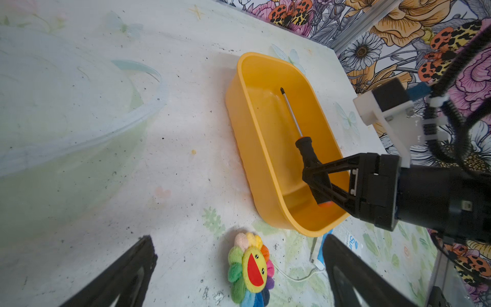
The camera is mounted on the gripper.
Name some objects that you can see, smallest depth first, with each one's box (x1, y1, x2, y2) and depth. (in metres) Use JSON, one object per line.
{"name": "colorful flower plush toy", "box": [228, 233, 274, 307], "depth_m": 0.187}
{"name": "yellow plastic bin", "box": [226, 53, 349, 237], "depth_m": 0.307}

